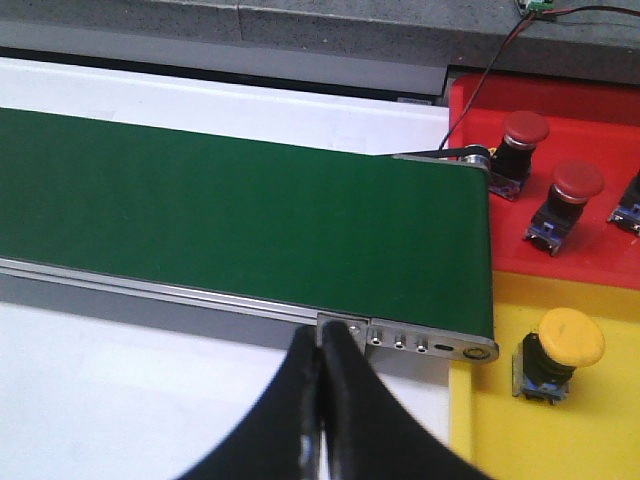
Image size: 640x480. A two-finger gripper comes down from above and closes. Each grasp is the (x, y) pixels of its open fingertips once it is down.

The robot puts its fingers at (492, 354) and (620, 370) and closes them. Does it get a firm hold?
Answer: Yes

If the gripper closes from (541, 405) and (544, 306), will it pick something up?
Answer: Yes

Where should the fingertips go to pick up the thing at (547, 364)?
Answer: [[514, 324], [598, 389]]

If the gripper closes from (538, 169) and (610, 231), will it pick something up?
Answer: Yes

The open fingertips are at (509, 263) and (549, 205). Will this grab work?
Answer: No

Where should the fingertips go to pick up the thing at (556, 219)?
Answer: [[527, 187], [602, 219]]

